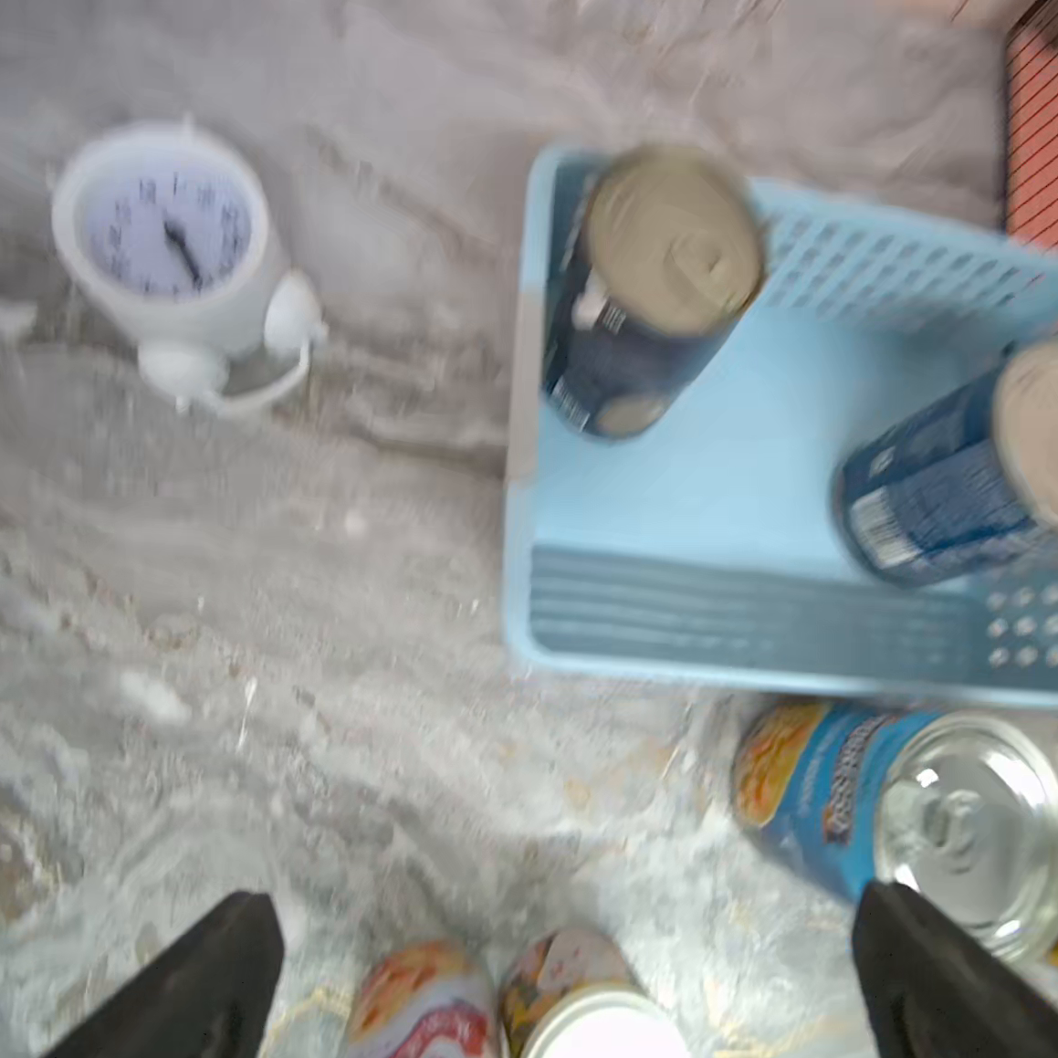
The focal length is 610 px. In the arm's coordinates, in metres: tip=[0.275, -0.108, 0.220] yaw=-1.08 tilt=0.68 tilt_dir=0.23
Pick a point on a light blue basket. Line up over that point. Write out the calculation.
Light blue basket: at (683, 568)
Going straight down, the gripper lands at: (479, 757)
Offset right in the picture ≈ 0.105 m
Offset up in the picture ≈ 0.089 m
Picture right, in the arm's axes = (cos(yaw), sin(yaw)) = (cos(-1.08), sin(-1.08)) = (0.471, -0.882)
Picture up, in the arm's axes = (-sin(yaw), cos(yaw)) = (0.882, 0.471)
Move = offset right * picture right + offset up * picture up = 0.105 * (0.471, -0.882) + 0.089 * (0.882, 0.471) = (0.128, -0.051) m
Target = tip + move = (0.275, -0.108) + (0.128, -0.051) = (0.403, -0.159) m
Distance to move = sqrt(0.128^2 + (-0.051)^2) = 0.138 m
Already lined up (within 0.02 m)? 0.138 >= 0.02, so no
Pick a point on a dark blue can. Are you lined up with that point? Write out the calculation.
Dark blue can: at (1023, 469)
Going straight down, the gripper lands at: (479, 757)
Offset right in the picture ≈ 0.206 m
Offset up in the picture ≈ 0.111 m
Picture right, in the arm's axes = (cos(yaw), sin(yaw)) = (cos(-1.08), sin(-1.08)) = (0.471, -0.882)
Picture up, in the arm's axes = (-sin(yaw), cos(yaw)) = (0.882, 0.471)
Move = offset right * picture right + offset up * picture up = 0.206 * (0.471, -0.882) + 0.111 * (0.882, 0.471) = (0.195, -0.129) m
Target = tip + move = (0.275, -0.108) + (0.195, -0.129) = (0.470, -0.237) m
Distance to move = sqrt(0.195^2 + (-0.129)^2) = 0.234 m
Lined up (within 0.02 m)? 0.234 >= 0.02, so no
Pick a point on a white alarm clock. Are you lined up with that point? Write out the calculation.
White alarm clock: at (165, 237)
Going straight down, the gripper lands at: (479, 757)
Offset right in the picture ≈ -0.148 m
Offset up in the picture ≈ 0.219 m
Picture right, in the arm's axes = (cos(yaw), sin(yaw)) = (cos(-1.08), sin(-1.08)) = (0.471, -0.882)
Picture up, in the arm's axes = (-sin(yaw), cos(yaw)) = (0.882, 0.471)
Move = offset right * picture right + offset up * picture up = -0.148 * (0.471, -0.882) + 0.219 * (0.882, 0.471) = (0.123, 0.234) m
Target = tip + move = (0.275, -0.108) + (0.123, 0.234) = (0.398, 0.126) m
Distance to move = sqrt(0.123^2 + 0.234^2) = 0.264 m
Lined up (within 0.02 m)? 0.264 >= 0.02, so no
